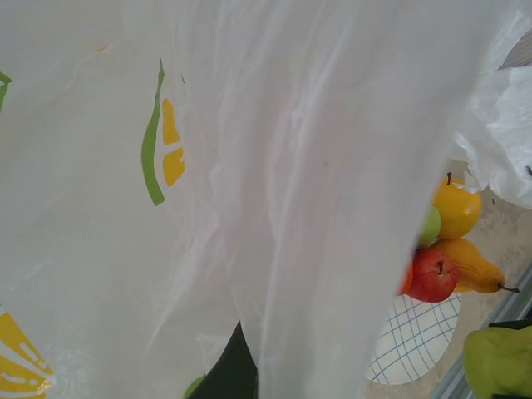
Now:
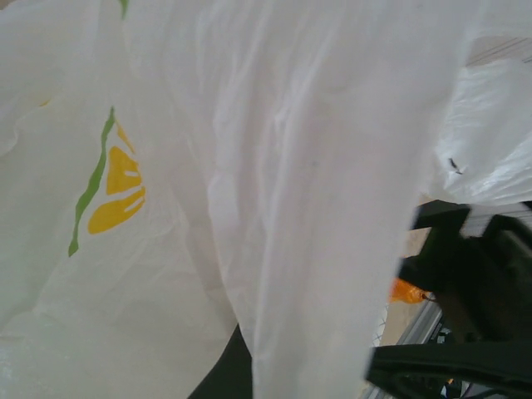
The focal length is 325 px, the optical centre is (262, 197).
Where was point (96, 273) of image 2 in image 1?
[174, 263]
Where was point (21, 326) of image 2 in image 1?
[118, 306]
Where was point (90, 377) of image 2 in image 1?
[173, 353]
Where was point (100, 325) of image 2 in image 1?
[179, 308]
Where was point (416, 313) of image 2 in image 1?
[495, 307]
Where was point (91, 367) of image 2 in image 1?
[174, 344]
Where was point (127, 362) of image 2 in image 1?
[203, 341]
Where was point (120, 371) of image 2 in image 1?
[197, 349]
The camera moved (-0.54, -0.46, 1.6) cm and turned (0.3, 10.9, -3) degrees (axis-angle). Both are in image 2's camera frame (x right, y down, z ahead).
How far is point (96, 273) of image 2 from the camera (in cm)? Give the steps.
Match in image 1: (174, 263)
Lens distortion: small
With the camera's turn undone = (174, 263) rotated by (-0.3, -10.9, 3) degrees = (99, 263)
Disparity in y = 263 - 273 = -10 px
Pixels from centre = 263 - 197 = 66 px
Depth = (focal length * move down - pixels from centre * move ahead) / disparity = (325 * (-0.46) - 66 * 1.6) / (-10) = (-149.5 - 105.6) / (-10) = -255.1 / (-10) = 25.5 cm
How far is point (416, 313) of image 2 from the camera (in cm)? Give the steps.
Match in image 1: (495, 307)
Lens distortion: small
With the camera's turn undone = (495, 307) rotated by (-0.3, -10.9, 3) degrees = (407, 307)
Disparity in x = 407 - 416 = -9 px, too small to triangulate
Depth by eye ~ 52.3 cm
